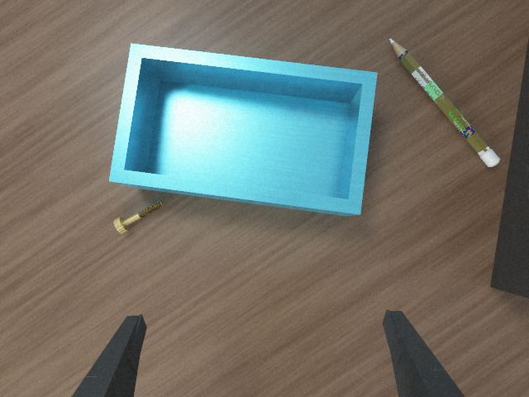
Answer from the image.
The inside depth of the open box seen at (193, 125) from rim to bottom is 3.1 centimetres.
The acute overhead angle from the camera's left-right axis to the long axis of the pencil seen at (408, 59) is 52°.
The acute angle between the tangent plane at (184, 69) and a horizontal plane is 90°.
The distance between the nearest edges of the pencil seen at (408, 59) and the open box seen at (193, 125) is 3.0 centimetres.
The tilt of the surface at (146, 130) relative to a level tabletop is 90°.
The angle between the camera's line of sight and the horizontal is 86°.
